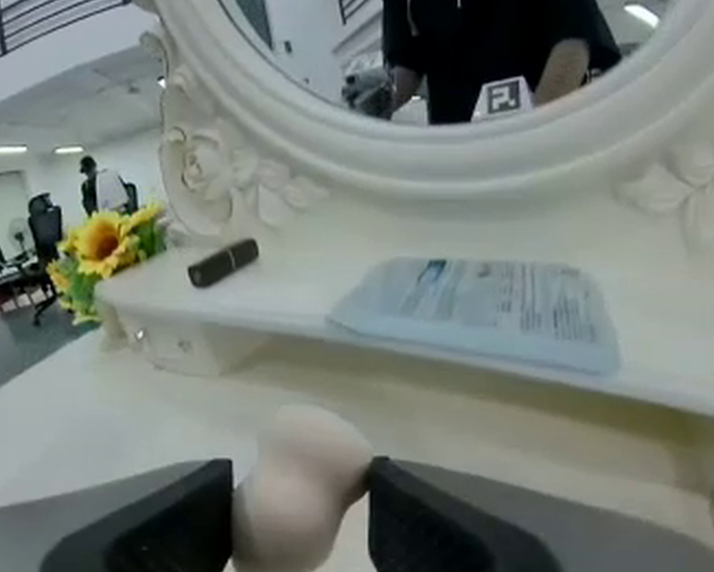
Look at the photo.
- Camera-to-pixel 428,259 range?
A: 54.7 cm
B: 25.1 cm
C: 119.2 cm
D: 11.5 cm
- B
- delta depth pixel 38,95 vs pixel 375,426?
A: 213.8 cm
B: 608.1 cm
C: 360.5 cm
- A
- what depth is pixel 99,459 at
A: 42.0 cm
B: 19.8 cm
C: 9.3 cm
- B
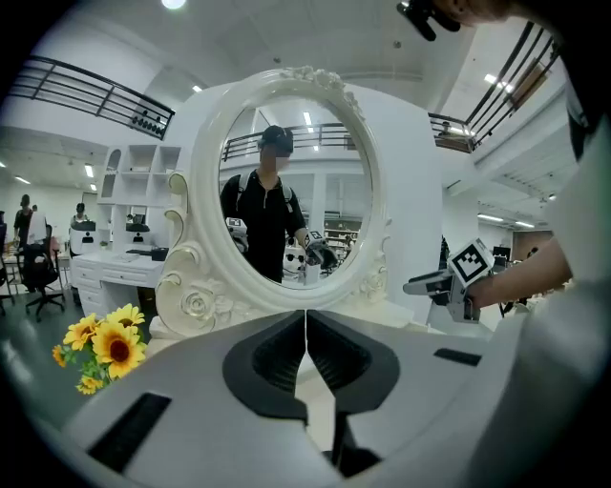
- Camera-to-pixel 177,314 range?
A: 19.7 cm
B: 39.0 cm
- A
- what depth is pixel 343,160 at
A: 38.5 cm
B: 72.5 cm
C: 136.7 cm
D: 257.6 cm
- D
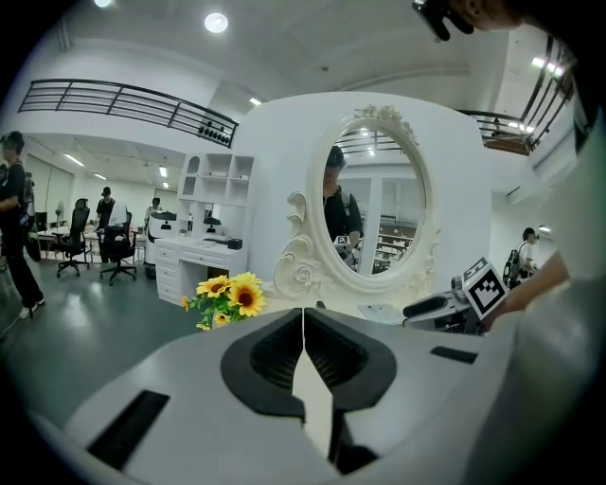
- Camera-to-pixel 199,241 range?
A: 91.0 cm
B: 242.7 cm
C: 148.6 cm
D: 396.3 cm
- C
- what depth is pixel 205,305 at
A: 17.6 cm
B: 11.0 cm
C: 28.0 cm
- C
